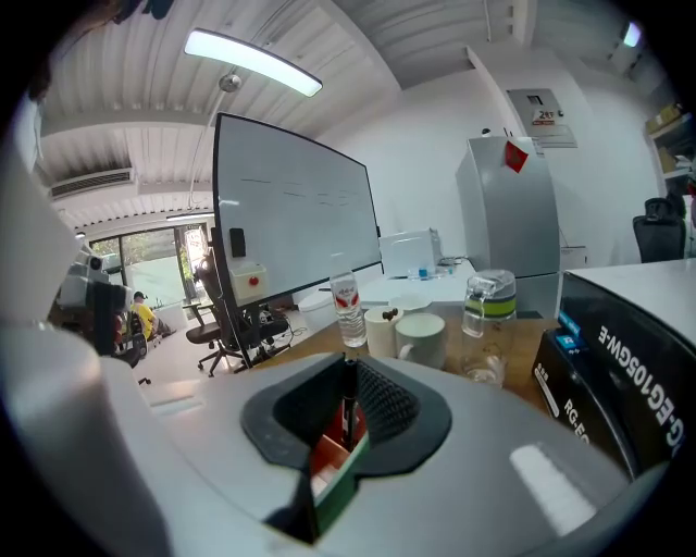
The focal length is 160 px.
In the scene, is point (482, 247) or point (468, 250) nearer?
point (482, 247)

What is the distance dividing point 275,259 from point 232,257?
192mm

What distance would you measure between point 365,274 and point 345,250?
3.164 ft

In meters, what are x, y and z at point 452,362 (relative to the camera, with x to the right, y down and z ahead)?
(0.193, 0.164, 0.258)

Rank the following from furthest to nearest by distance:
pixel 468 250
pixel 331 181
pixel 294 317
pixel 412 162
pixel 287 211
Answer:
pixel 294 317 → pixel 412 162 → pixel 468 250 → pixel 331 181 → pixel 287 211

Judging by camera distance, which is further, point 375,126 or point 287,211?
point 375,126

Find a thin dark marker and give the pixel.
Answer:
(348, 409)

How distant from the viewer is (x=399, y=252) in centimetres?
90.4

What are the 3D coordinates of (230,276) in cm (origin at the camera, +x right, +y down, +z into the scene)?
(-46.1, 0.5, 54.6)

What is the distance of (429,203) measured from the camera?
4.768 feet

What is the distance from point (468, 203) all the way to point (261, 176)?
4.500ft

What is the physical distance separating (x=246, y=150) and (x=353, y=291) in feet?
2.699

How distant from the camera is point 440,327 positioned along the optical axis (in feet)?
0.756

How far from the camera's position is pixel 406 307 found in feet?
1.193

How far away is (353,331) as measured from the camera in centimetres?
38.4

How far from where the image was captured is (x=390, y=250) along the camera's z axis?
93.4 cm

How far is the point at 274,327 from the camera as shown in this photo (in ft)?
4.368

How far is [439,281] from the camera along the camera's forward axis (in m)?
0.713
